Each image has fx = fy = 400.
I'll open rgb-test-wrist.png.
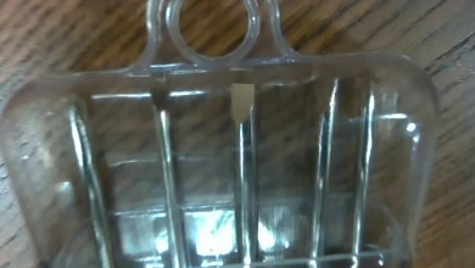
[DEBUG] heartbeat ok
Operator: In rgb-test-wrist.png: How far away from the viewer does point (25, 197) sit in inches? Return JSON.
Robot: {"value_in": 3.5}
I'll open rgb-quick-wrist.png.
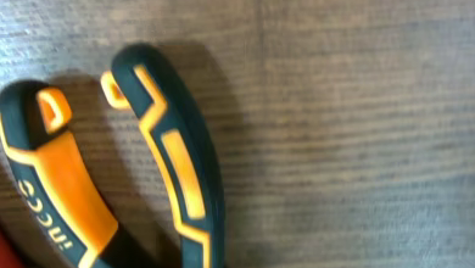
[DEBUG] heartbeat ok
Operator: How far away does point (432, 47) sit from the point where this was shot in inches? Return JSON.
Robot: {"value_in": 4.6}
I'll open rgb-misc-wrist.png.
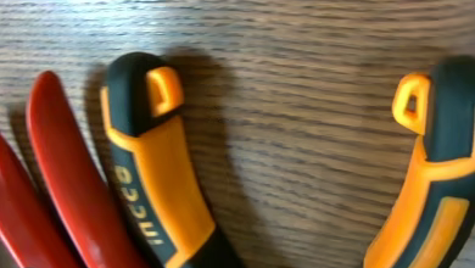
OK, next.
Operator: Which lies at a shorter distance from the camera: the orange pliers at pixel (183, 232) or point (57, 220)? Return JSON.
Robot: {"value": "orange pliers at pixel (183, 232)"}
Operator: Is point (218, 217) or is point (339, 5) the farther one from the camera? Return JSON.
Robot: {"value": "point (218, 217)"}
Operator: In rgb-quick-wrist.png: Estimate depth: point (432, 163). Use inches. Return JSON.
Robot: {"value_in": 5.0}
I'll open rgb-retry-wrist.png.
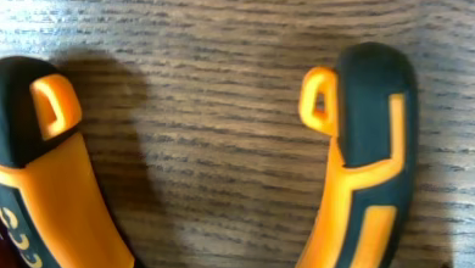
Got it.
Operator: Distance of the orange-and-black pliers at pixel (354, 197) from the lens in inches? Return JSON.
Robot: {"value_in": 2.6}
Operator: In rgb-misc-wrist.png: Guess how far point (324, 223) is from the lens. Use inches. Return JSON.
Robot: {"value_in": 4.3}
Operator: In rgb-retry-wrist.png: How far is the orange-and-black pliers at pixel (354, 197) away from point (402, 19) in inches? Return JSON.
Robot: {"value_in": 1.4}
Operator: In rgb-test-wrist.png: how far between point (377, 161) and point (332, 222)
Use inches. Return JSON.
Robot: {"value_in": 0.7}
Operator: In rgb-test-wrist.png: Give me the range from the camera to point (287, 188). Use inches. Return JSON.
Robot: {"value_in": 3.5}
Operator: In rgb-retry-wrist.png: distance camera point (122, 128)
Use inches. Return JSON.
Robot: {"value_in": 3.5}
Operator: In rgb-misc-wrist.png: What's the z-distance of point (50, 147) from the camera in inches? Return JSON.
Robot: {"value_in": 4.3}
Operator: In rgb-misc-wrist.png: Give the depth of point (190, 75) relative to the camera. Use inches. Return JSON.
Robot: {"value_in": 4.2}
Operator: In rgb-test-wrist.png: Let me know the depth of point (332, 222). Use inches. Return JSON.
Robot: {"value_in": 3.7}
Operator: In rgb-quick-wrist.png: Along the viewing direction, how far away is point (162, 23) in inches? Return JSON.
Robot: {"value_in": 4.6}
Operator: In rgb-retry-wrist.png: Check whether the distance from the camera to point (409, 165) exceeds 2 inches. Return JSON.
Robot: {"value": true}
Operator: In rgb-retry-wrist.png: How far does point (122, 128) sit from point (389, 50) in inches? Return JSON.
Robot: {"value_in": 2.3}
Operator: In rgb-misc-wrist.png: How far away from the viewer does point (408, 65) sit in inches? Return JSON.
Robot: {"value_in": 3.5}
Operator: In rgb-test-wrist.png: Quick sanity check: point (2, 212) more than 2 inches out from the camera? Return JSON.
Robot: {"value": true}
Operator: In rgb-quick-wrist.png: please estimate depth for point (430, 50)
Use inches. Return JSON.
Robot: {"value_in": 4.6}
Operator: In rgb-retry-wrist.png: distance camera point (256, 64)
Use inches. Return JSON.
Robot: {"value_in": 3.2}
